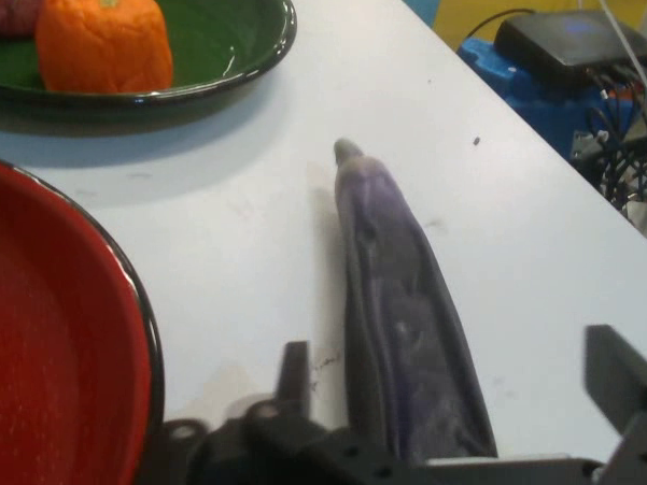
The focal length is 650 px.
Q1. What is the depth separation between the point at 387,329 and the point at 54,173, the farther of the two, in cm? No need to be exact. Format: JSON
A1. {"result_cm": 5}

Q2. What is the depth separation between the point at 366,34 and the point at 433,12, the farther of the two, in cm? No need to be exact. Format: JSON
A2. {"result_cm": 78}

Q3. What is the depth separation between the point at 270,267 and the point at 411,111, the farther of the two, in cm? No need to be exact. Format: JSON
A3. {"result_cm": 12}

Q4. Checking: how far is the point at 444,212 from my camera right now, in cm? No need to be exact. Format: JSON
A4. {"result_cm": 32}

Q5. How far apart, point to point, are the point at 433,12 and the point at 54,173, in cm? No need to be exact. Format: JSON
A5. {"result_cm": 108}

Q6. Not the pixel distance, the real one: how far is the point at 444,212 from the point at 411,111, in cm? No need to be exact. Format: JSON
A6. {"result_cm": 9}

